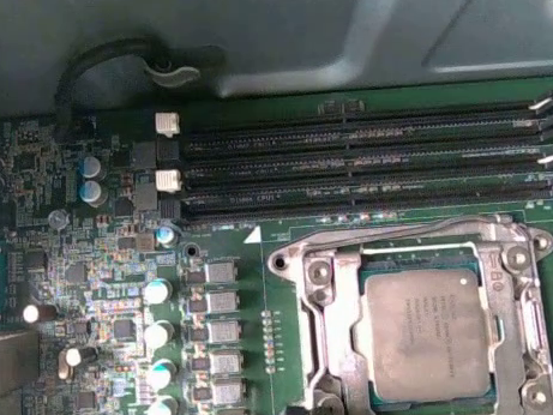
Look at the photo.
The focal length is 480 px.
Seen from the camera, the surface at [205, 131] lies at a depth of 178 mm.
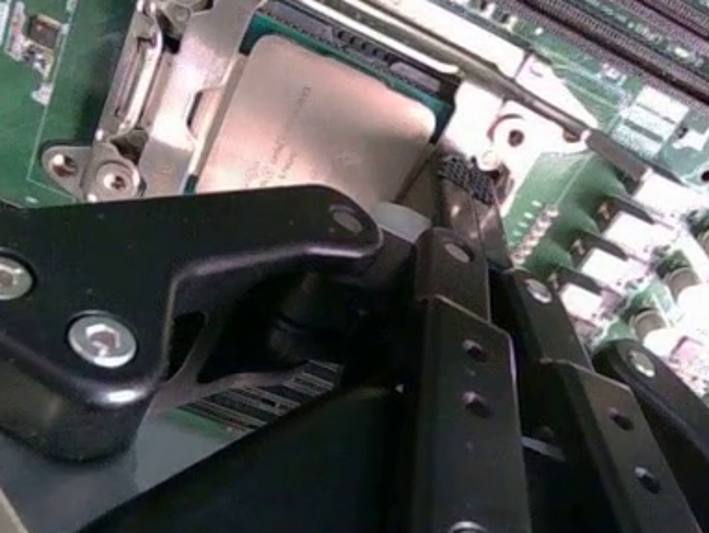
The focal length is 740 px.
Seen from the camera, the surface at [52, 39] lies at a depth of 147 mm.
